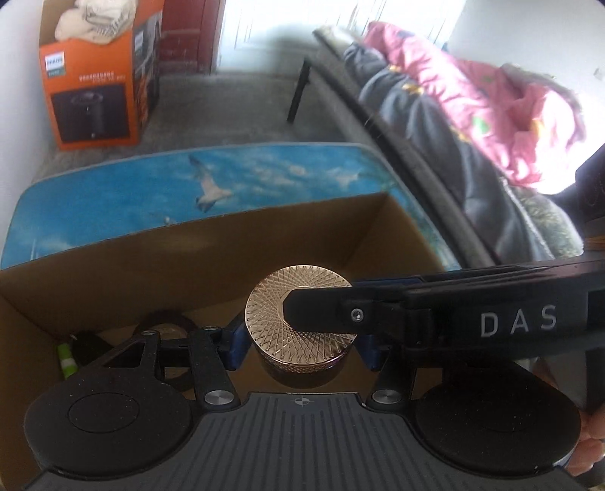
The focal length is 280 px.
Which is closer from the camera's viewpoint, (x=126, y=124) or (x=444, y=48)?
(x=126, y=124)

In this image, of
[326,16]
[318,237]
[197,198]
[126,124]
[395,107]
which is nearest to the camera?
[318,237]

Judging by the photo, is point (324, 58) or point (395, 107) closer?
point (395, 107)

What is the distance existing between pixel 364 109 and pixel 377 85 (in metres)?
0.07

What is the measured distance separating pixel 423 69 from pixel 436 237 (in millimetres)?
536

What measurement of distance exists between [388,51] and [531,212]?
61.6 centimetres

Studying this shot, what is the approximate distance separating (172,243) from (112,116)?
1.06 metres

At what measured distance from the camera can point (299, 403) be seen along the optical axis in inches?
2.38

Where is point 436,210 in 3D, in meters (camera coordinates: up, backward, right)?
(0.077, -0.512, 0.260)

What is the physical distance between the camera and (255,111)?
1.29 meters

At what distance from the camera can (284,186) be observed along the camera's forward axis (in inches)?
13.88

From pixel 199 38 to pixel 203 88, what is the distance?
1.177 ft

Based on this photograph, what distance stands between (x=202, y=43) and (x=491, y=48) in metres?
2.10

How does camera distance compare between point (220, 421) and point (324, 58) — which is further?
point (324, 58)

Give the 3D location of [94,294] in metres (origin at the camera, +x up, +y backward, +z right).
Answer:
(-0.030, -0.152, -0.141)

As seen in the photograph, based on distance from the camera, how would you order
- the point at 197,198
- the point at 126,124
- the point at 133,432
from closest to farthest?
the point at 133,432, the point at 197,198, the point at 126,124

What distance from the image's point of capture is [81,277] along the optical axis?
0.14 meters

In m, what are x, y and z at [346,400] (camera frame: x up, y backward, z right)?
(-0.036, -0.061, 0.010)

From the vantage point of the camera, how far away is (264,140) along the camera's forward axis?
45.75 inches

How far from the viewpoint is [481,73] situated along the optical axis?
0.76 meters

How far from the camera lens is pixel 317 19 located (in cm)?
133.0

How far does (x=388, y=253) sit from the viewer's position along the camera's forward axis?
0.748 ft

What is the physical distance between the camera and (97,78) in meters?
0.67
